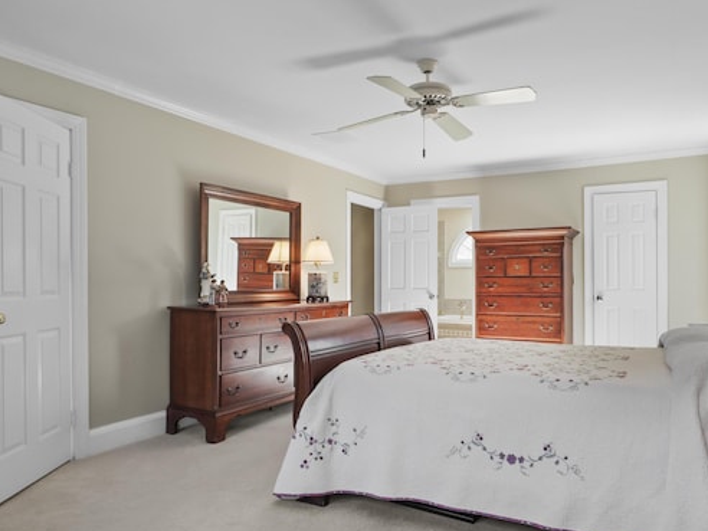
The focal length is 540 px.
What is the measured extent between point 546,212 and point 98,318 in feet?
15.4

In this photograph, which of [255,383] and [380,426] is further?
[255,383]

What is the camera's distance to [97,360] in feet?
12.3

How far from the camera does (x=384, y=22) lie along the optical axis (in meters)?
2.94

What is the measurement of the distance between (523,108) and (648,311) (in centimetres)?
278

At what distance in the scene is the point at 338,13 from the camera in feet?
9.43

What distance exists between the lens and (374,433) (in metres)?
2.60

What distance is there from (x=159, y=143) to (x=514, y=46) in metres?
2.63

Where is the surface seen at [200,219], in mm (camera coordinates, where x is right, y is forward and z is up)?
(-1210, 4431, 359)

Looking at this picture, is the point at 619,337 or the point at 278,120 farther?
the point at 619,337

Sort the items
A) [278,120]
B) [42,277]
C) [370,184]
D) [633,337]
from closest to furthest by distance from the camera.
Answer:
[42,277] → [278,120] → [633,337] → [370,184]

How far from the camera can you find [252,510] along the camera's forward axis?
265 centimetres

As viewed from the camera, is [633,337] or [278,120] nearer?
[278,120]

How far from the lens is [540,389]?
7.59 ft

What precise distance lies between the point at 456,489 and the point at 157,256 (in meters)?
2.85

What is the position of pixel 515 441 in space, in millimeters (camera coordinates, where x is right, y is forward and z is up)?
(702, 2269, -762)

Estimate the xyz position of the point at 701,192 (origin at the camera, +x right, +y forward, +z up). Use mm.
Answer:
(3528, 5320, 746)

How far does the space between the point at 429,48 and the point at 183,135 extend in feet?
7.08

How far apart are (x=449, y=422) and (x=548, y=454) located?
1.49ft

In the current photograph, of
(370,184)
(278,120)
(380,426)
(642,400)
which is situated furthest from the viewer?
(370,184)

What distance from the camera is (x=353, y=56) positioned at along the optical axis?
337 centimetres

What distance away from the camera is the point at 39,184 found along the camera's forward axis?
10.8ft

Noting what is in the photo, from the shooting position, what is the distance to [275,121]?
4745 millimetres
